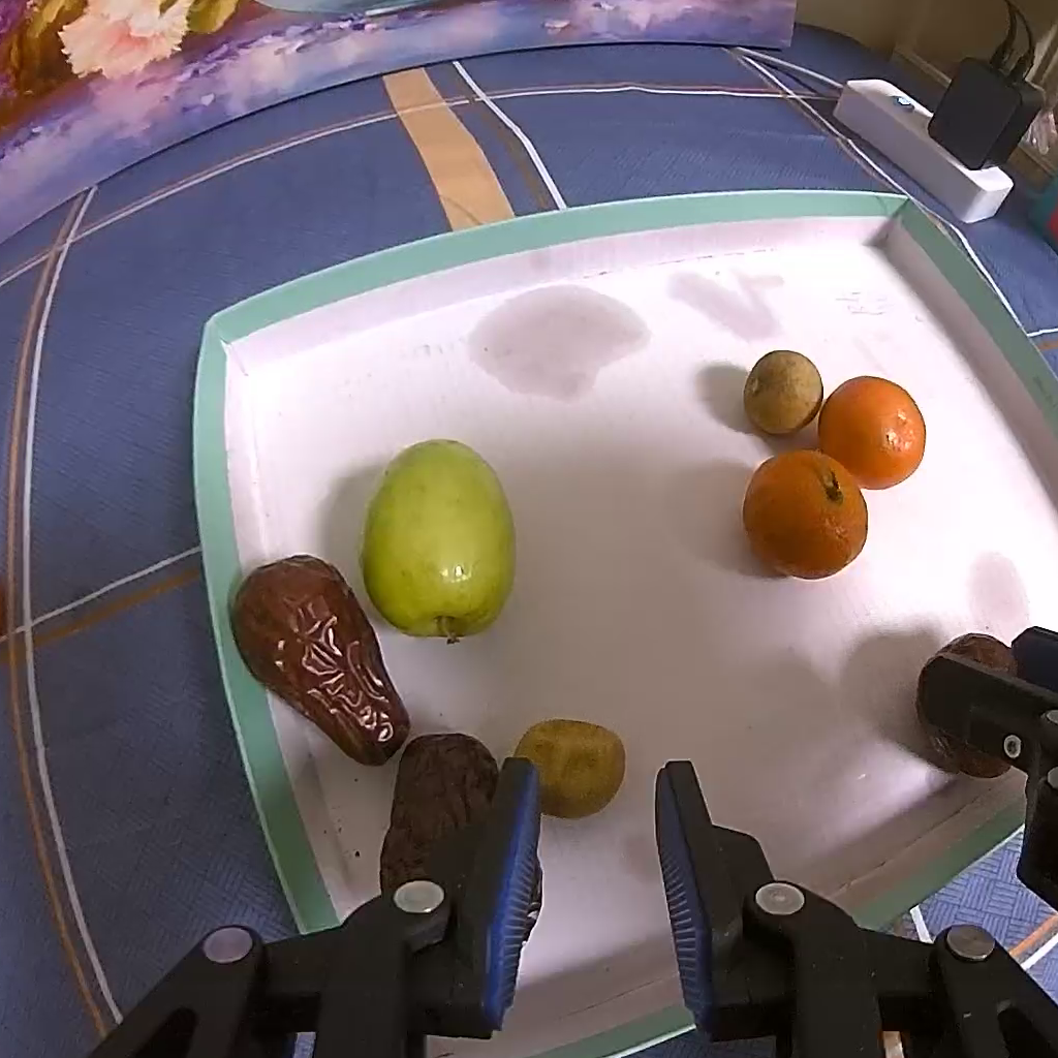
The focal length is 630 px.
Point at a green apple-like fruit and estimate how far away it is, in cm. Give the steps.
Pixel: (438, 537)
Endpoints: (363, 540), (514, 540)
Apparent span = 514 − 363 = 151 px
True span ≈ 3.5 cm
Depth = focal length × true span ÷ apparent span = 630 × 3.5 ÷ 151 = 14.6 cm
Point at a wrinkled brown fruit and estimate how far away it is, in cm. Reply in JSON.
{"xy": [307, 640], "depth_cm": 13.1}
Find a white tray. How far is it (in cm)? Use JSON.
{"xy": [588, 346], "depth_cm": 19.7}
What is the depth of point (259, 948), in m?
0.062
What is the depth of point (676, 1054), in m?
0.133
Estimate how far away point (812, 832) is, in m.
0.155
